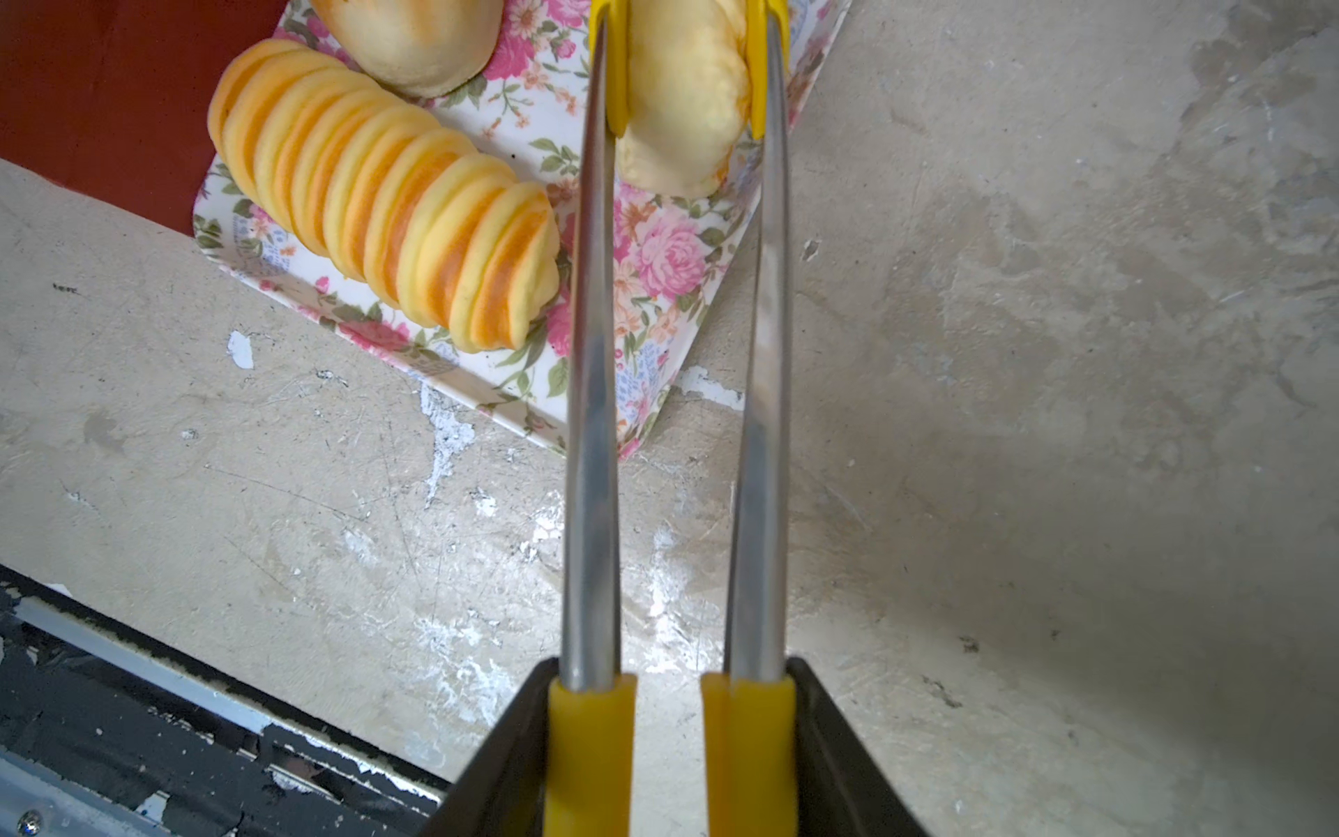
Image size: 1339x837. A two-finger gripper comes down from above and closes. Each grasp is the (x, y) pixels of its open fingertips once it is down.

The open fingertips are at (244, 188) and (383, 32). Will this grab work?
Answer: No

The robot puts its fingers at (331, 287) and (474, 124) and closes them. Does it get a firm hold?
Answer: Yes

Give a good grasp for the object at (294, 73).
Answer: [[351, 311], [467, 116]]

